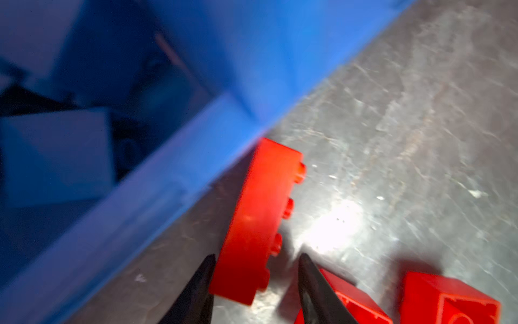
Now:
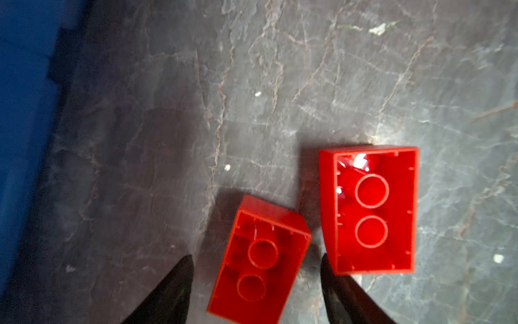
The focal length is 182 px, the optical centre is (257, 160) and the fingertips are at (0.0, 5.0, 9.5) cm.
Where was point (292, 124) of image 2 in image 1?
[397, 232]
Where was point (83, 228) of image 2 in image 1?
[177, 244]
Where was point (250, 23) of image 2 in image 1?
[393, 145]
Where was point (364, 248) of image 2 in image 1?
out of view
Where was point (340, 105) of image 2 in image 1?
[434, 233]
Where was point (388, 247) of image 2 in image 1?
out of view
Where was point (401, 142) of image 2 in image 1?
[468, 281]
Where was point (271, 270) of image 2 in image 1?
out of view
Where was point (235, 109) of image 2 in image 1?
[359, 201]
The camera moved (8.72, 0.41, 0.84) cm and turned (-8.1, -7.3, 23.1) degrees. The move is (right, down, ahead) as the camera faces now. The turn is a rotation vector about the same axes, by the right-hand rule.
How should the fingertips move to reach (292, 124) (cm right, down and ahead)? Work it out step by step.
Match in image 1: (397, 232)
Lens distortion: small
Corrected for the turn = (397, 232) rotated by (8.1, 7.3, -23.1) degrees = (448, 141)
Shift in x = 448 − 292 = 156 px
Pixels from centre = 448 − 257 = 191 px
Depth = (focal length × move right − pixels from centre × move ahead) / shift = (182 × 8.72 − 191 × 0.84) / 156 = (1587.04 − 160.44) / 156 = 1426.6 / 156 = 9.1 cm
Right of the camera = (x − centre x) × depth / focal length = (292 − 257) × 9.1 / 182 = 1.8 cm
Down from the camera = (y − centre y) × depth / focal length = (124 − 160) × 9.1 / 182 = -1.8 cm
Offset = (right, down, depth) − fingertips = (1.8, -1.8, 9.1) − (0.0, 5.0, 9.5) = (1.8, -6.8, -0.4) cm
Is that point where the fingertips would close? no
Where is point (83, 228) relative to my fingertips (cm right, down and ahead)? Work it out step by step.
Match in image 1: (177, 244)
Lens distortion: small
Corrected for the turn = (177, 244) rotated by (8.1, 7.3, -23.1) degrees = (237, 230)
Shift in x = 237 − 83 = 154 px
Pixels from centre = 237 − 257 = -20 px
Depth = (focal length × move right − pixels from centre × move ahead) / shift = (182 × 8.72 − (-20) × 0.84) / 154 = (1587.04 − (-16.8)) / 154 = 1603.84 / 154 = 10.4 cm
Right of the camera ≈ -10.0 cm
Down from the camera ≈ 3.7 cm
Offset = (right, down, depth) − fingertips = (-10.0, 3.7, 10.4) − (0.0, 5.0, 9.5) = (-10.0, -1.3, 0.9) cm
Is that point where the fingertips would close? no
